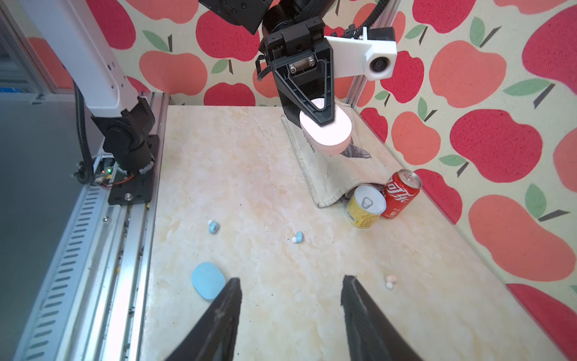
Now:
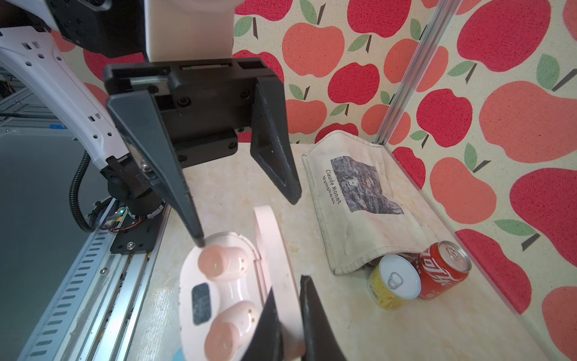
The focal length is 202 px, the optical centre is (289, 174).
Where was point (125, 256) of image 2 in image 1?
[125, 207]
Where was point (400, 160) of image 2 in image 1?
[366, 120]
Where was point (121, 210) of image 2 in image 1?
[108, 169]
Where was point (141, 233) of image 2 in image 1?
[136, 186]
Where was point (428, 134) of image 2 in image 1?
[390, 93]
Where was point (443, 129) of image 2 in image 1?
[401, 87]
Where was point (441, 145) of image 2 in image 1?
[400, 102]
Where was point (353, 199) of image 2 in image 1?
hidden
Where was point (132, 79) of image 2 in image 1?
moved
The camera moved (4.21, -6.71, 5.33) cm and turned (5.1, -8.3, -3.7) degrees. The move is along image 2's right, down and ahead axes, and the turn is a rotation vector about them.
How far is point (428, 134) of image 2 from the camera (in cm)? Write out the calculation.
In image 1: (390, 93)
Lens distortion: small, but non-square pixels can throw off triangulation
Depth by eye ≈ 65.5 cm
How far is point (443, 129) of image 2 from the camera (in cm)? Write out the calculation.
In image 1: (401, 87)
Lens distortion: small, but non-square pixels can throw off triangulation
Depth by eye ≈ 60.9 cm
